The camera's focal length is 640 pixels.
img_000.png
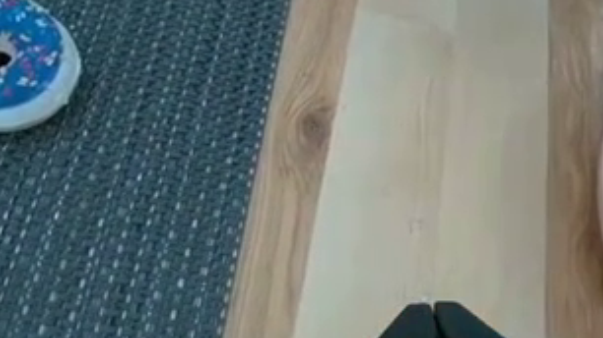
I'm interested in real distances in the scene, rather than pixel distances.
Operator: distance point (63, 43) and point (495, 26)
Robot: Estimated: 18.1 centimeters.
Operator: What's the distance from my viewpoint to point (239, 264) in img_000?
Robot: The depth is 21.8 centimeters.
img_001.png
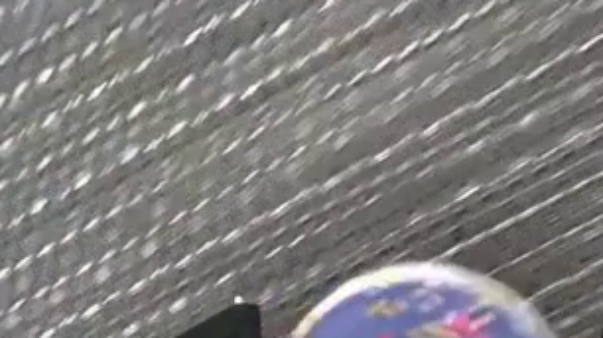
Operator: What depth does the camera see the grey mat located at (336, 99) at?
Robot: Close to 12.2 centimeters.
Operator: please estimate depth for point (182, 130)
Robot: Roughly 12.7 centimeters.
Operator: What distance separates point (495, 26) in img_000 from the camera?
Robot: 29.1 centimeters from the camera.
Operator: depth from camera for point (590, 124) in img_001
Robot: Close to 11.3 centimeters.
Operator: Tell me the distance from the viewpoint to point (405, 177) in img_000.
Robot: It's 24.7 centimeters away.
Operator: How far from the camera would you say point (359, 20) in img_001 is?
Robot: 12.2 centimeters or so.
